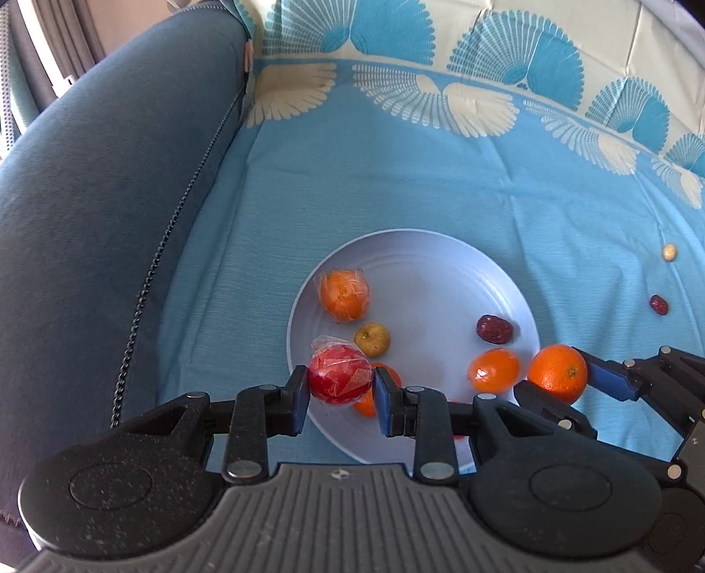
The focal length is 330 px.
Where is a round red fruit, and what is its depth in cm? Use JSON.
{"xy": [339, 373], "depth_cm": 14.1}
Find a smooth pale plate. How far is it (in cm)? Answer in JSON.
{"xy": [441, 269], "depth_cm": 27.6}
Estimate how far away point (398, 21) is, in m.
0.363
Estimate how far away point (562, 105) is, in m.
0.432
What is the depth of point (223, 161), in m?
0.358
